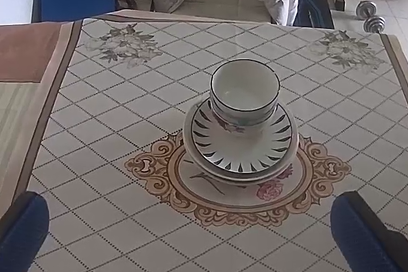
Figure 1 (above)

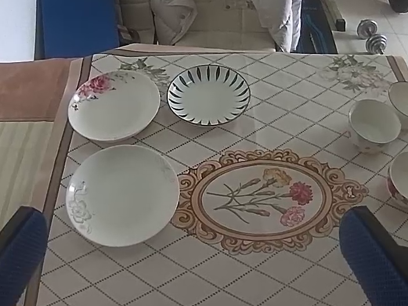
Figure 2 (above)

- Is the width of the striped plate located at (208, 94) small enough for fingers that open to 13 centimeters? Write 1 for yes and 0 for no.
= 0
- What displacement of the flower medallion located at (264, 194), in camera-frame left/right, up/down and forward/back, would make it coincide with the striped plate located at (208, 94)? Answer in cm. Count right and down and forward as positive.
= -9.5, -18.7, 17.7
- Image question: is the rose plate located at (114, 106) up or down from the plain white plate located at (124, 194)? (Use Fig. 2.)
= up
